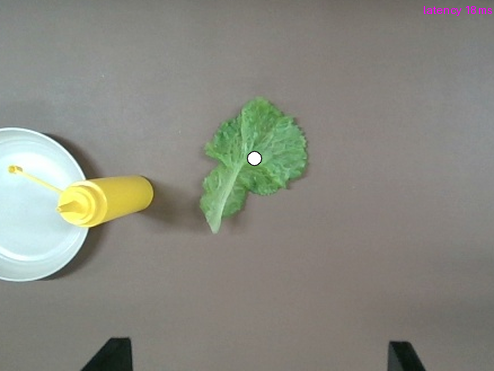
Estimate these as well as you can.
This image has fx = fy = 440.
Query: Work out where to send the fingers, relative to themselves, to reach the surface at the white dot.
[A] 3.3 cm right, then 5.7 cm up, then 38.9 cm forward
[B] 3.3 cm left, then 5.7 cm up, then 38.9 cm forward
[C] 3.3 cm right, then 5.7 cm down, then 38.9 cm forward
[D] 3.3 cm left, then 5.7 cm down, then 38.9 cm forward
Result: B
